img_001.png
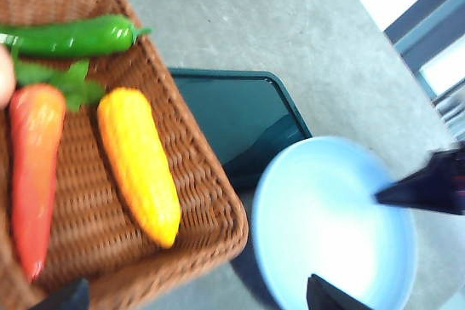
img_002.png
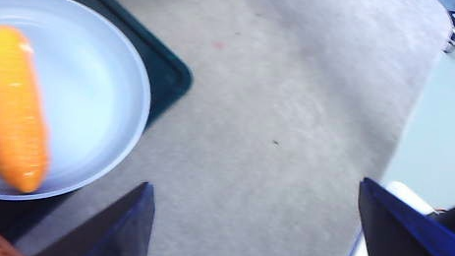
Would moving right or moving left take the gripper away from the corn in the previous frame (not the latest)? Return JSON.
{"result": "right"}

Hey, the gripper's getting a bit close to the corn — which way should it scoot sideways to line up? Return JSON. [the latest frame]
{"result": "left"}

